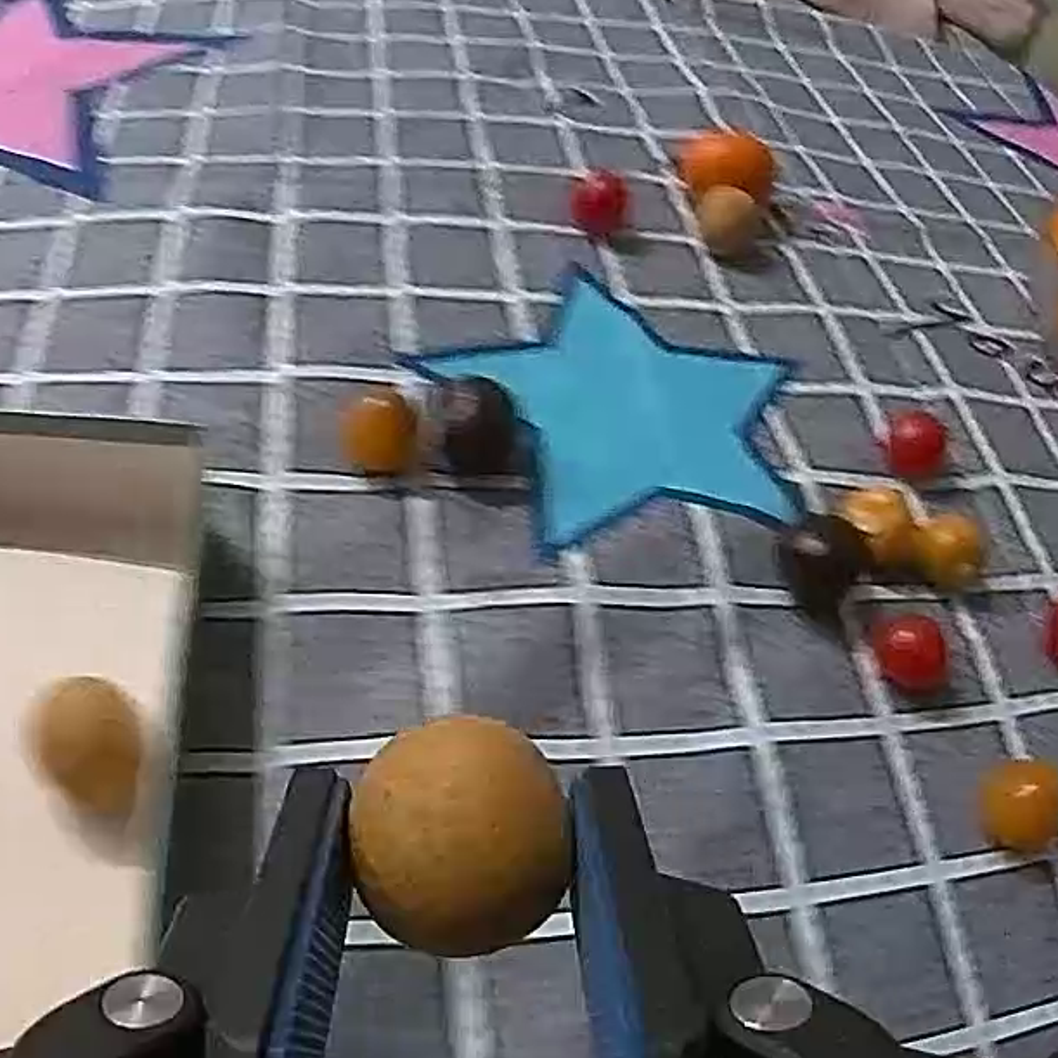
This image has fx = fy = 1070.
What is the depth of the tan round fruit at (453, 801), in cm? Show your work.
Real size ≈ 2.6 cm
Edge pixels: (441, 719), (476, 952)
Size in the image = √((476 - 441)² + (952 - 719)²) = 236 px
Depth = focal length × real size / size in the image = 1070 × 2.6 / 236 = 11.8 cm
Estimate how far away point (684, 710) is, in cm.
25.7
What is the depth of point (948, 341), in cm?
37.9
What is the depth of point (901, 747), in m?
0.256
